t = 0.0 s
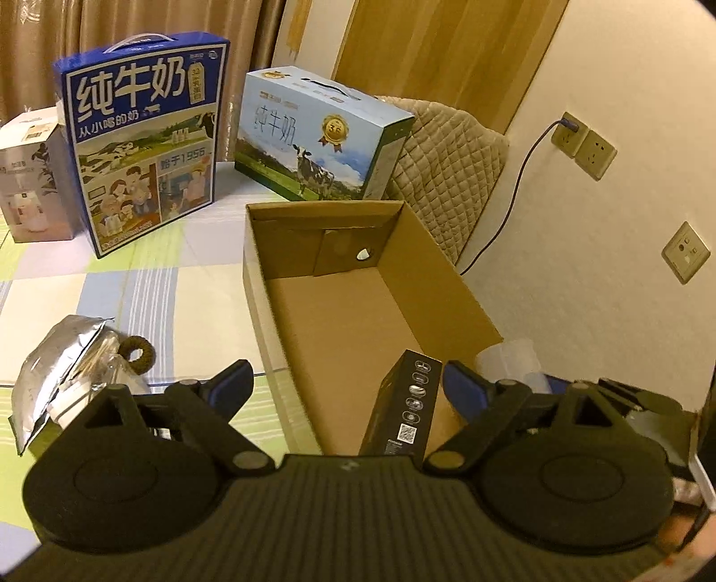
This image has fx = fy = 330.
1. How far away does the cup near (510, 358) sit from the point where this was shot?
approx. 22.0 cm
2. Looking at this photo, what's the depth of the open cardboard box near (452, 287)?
approx. 37.9 cm
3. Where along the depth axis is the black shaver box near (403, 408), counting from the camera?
approx. 29.3 cm
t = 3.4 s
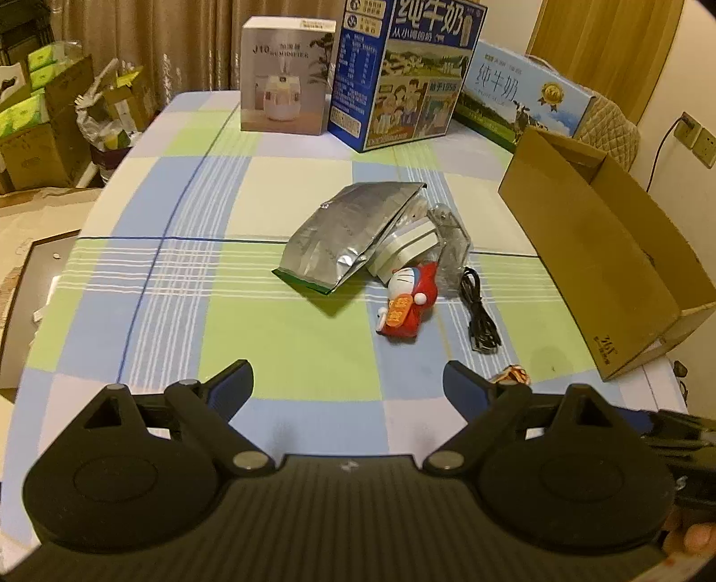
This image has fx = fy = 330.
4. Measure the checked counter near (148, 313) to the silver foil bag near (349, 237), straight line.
approx. 20.4 cm
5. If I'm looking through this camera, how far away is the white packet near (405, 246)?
approx. 29.8 cm
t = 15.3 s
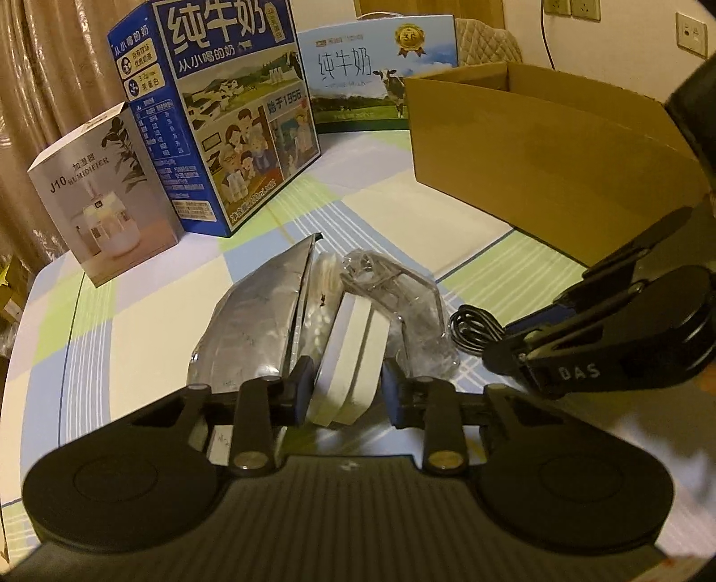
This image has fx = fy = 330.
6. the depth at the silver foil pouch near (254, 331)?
approx. 18.8 cm
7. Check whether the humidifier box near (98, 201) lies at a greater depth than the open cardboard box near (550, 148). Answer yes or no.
yes
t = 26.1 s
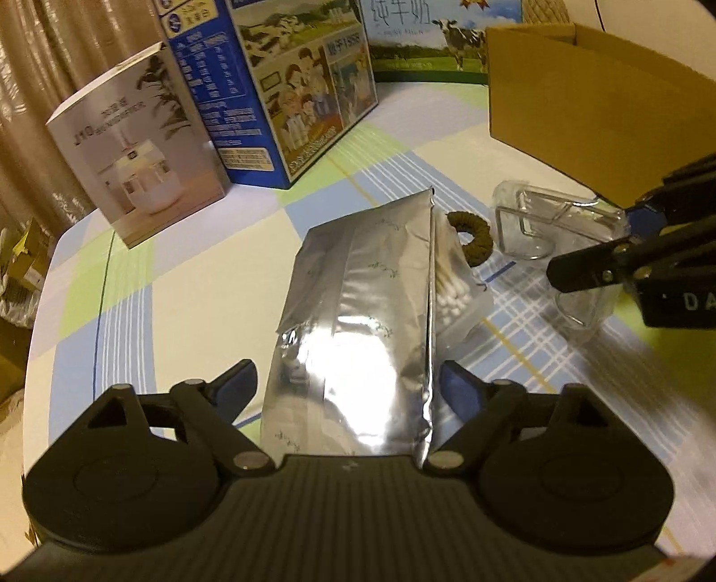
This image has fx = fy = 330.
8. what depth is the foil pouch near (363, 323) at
approx. 14.6 cm
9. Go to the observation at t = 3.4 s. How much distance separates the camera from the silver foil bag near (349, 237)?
approx. 30.8 cm
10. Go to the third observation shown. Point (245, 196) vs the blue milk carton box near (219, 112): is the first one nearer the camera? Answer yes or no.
no
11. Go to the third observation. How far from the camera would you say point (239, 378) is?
approx. 17.0 cm
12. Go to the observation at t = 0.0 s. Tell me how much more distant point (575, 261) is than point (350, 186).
approx. 14.0 cm
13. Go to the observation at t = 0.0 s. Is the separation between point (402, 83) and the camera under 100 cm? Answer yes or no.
yes
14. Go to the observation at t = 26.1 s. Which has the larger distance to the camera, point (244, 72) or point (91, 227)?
point (91, 227)
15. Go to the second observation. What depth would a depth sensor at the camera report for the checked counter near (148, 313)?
approx. 27.2 cm
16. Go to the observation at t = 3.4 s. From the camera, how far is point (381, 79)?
approx. 40.2 cm
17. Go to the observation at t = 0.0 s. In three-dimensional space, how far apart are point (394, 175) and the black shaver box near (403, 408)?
approx. 54.9 cm
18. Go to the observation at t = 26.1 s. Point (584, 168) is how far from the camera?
approx. 24.1 cm
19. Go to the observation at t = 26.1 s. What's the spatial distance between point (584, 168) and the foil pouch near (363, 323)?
approx. 26.4 cm
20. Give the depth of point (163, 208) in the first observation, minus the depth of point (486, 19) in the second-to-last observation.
-19.2 cm
